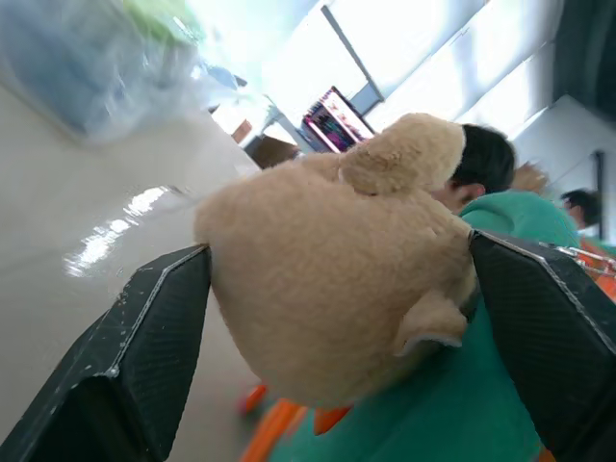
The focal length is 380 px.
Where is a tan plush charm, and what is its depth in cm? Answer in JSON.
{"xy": [343, 274], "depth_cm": 9.6}
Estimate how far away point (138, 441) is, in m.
0.06
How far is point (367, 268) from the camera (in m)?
0.10
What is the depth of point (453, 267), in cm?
9.9
